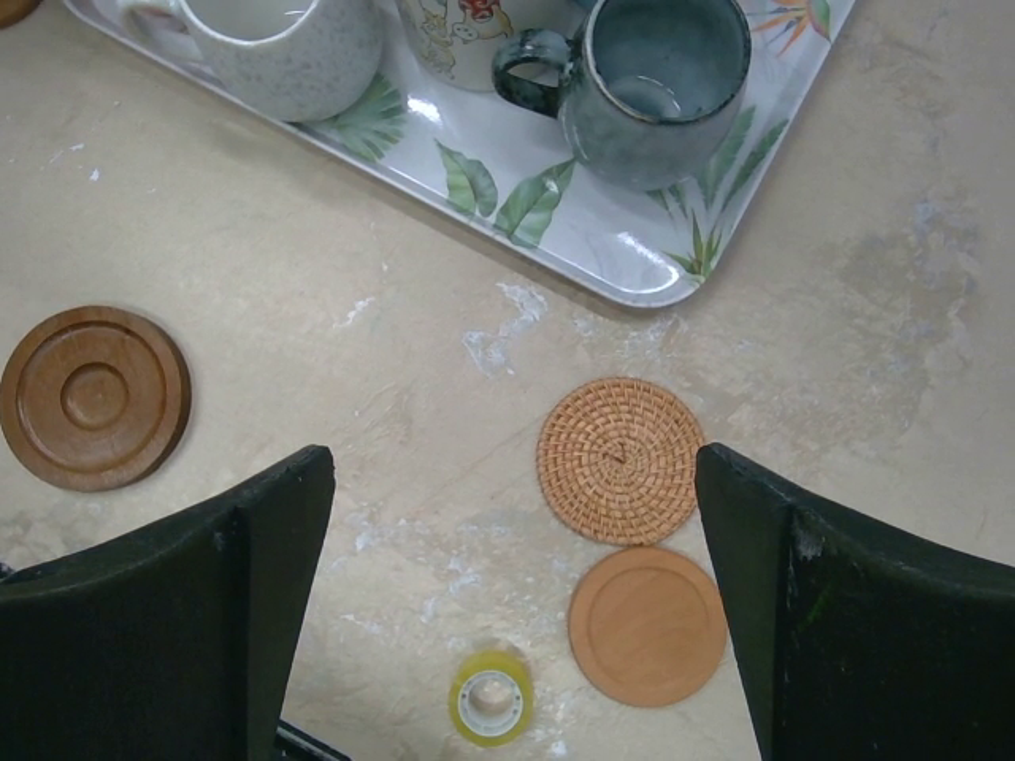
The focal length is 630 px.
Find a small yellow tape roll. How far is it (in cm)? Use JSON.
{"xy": [487, 669], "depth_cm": 35.2}
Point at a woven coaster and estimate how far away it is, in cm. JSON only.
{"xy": [619, 444], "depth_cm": 36.6}
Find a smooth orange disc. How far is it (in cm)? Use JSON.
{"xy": [646, 625], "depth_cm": 35.7}
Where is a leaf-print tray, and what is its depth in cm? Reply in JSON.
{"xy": [487, 162], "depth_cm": 37.8}
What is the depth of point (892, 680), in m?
0.072
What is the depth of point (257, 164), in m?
0.385
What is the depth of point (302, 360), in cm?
37.5
